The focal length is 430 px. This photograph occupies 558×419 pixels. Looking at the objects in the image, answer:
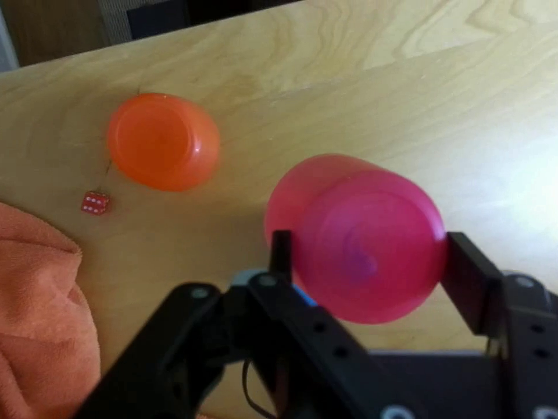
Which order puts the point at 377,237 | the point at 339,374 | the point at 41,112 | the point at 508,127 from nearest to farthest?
the point at 339,374 < the point at 377,237 < the point at 41,112 < the point at 508,127

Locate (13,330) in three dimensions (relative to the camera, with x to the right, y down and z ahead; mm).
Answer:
(-187, 86, 305)

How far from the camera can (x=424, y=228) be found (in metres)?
0.154

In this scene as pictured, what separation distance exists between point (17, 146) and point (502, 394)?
0.365 meters

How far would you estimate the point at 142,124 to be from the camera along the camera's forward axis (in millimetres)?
261

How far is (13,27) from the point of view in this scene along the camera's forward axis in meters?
1.010

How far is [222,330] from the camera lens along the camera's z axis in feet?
0.373

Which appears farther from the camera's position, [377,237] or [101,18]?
[101,18]

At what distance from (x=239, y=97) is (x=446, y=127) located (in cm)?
17.9

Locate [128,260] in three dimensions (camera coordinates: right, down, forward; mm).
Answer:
(-124, 42, 355)

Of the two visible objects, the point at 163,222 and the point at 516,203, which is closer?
the point at 163,222

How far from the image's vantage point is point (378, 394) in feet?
0.238

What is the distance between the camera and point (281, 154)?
35.8 centimetres

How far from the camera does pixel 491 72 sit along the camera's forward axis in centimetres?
36.6

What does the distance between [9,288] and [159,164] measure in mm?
151

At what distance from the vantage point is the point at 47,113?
0.336 metres

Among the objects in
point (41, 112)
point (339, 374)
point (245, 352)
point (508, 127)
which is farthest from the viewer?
point (508, 127)

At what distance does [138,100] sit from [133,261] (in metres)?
0.148

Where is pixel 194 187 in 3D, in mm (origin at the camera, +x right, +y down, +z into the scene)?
(-70, -18, 354)

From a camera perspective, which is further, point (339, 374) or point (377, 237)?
point (377, 237)

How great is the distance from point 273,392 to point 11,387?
1.018 ft

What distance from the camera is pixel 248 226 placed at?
36.2 centimetres

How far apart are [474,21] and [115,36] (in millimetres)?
908
